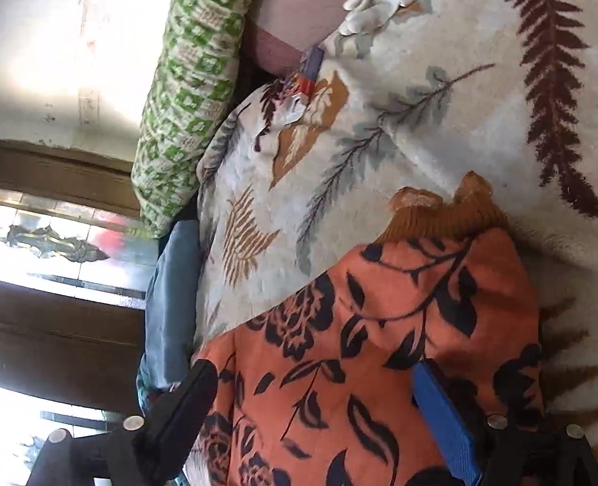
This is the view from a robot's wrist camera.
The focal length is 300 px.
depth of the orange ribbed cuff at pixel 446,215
approx. 4.2 inches
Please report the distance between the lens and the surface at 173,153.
approx. 20.0 inches
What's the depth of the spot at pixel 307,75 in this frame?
approx. 13.5 inches
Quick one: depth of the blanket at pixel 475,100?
approx. 5.7 inches
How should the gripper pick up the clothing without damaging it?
Pinch a fold of the fabric gently and lift slowly so it doesn't snag or stretch.
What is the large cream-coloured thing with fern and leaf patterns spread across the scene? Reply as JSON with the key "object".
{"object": "blanket"}
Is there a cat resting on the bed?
No, there isn't.
